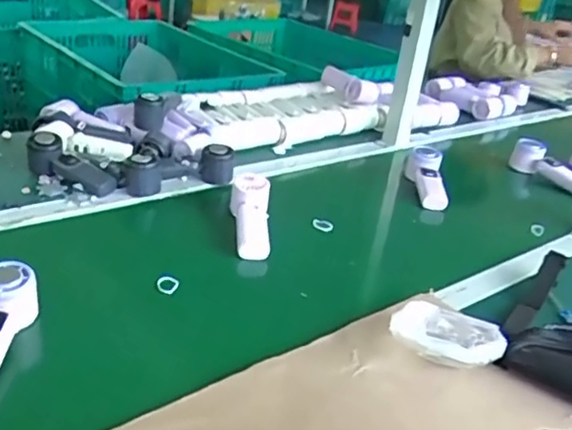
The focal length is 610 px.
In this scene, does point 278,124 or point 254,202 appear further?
point 278,124

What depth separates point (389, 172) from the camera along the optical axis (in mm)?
1304

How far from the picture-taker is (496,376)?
25.67 inches

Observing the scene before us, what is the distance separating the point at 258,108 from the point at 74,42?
0.739 meters

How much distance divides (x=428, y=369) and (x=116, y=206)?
1.655 feet

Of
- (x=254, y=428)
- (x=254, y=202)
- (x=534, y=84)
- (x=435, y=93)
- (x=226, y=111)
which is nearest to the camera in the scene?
(x=254, y=428)

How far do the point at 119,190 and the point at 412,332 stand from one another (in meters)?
0.502

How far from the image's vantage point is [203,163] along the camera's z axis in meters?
0.995

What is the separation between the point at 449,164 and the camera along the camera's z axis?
1451 mm

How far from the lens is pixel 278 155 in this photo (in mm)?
1174

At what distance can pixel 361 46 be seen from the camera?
191.6cm

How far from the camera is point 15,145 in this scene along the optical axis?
1.060m

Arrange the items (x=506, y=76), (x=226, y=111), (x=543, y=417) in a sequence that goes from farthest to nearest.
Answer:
(x=506, y=76)
(x=226, y=111)
(x=543, y=417)

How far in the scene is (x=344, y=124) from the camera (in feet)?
4.201

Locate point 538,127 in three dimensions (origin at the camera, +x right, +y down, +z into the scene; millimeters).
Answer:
(696, -241, 1730)

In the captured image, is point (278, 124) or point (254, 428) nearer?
point (254, 428)

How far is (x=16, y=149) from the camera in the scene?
3.433ft

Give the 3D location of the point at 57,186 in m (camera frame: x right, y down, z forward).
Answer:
(-0.348, -0.043, 0.914)

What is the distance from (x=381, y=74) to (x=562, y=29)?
4.150ft

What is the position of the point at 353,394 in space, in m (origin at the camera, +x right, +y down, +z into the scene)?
(0.067, 0.177, 0.611)

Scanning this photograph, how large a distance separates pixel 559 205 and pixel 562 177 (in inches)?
2.98

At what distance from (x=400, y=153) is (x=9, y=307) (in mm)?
899
